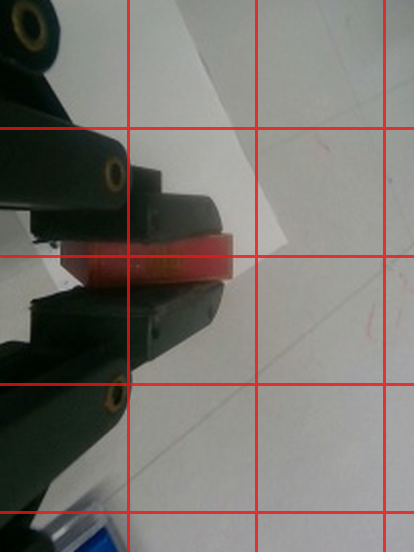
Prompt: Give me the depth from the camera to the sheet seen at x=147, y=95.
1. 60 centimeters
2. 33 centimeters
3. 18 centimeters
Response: 3

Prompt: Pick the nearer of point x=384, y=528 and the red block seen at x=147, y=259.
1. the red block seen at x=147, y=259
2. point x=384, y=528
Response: 1

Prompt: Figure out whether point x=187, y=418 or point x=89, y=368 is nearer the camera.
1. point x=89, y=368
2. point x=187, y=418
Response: 1

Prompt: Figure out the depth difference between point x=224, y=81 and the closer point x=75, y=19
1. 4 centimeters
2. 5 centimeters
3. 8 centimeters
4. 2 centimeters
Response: 1

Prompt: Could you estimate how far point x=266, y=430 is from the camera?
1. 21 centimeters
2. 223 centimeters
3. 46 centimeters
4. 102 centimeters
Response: 1

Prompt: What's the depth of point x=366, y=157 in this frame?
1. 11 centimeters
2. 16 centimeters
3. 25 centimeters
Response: 3

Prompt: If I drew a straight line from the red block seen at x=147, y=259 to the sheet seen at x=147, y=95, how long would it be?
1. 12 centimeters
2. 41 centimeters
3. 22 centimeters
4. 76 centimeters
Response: 1

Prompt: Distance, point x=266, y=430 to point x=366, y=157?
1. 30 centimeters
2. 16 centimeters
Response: 2

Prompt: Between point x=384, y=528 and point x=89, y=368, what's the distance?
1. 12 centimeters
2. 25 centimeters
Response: 2

